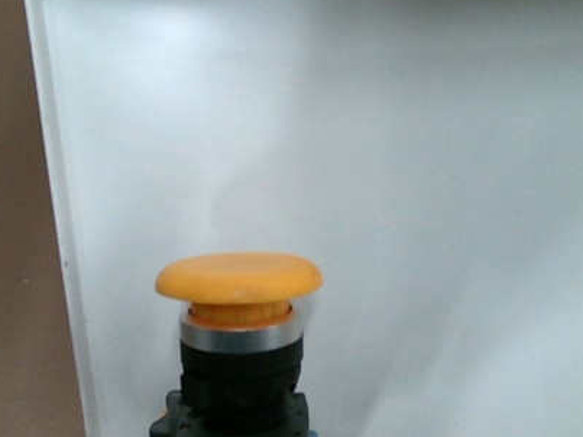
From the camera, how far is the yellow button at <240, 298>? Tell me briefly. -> Looks like 12.1 centimetres.
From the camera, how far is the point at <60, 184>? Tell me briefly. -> Looks like 18.2 centimetres.
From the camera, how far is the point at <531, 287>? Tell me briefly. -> Looks like 18.5 centimetres.
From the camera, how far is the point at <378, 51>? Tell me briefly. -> Looks like 17.9 centimetres.
